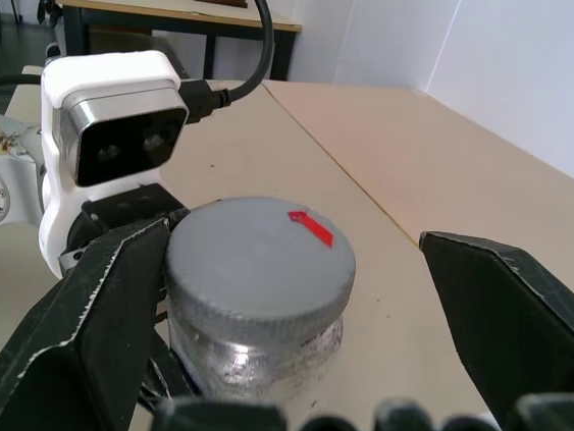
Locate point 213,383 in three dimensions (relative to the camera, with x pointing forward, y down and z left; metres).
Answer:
(0.098, 0.041, 0.018)

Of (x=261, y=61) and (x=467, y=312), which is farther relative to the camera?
(x=261, y=61)

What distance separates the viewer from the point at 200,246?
9.7 centimetres

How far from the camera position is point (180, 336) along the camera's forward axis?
97mm

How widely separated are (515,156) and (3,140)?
71.1 centimetres

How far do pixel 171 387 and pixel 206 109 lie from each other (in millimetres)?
114

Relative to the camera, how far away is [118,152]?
0.473 ft

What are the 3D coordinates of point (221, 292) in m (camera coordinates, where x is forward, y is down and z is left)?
(0.085, 0.016, 0.014)

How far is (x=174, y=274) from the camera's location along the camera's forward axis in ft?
0.29

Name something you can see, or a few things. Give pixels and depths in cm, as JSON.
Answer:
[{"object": "grey lid", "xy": [261, 255], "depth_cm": 9.6}]

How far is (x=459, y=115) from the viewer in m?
0.81

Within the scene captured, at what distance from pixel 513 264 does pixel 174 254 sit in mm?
70

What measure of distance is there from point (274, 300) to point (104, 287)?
0.04 m

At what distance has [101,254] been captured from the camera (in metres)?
0.07

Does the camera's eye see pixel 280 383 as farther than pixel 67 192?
No

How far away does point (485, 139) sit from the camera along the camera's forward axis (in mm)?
726

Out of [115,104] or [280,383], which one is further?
[115,104]

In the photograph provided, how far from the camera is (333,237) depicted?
105mm
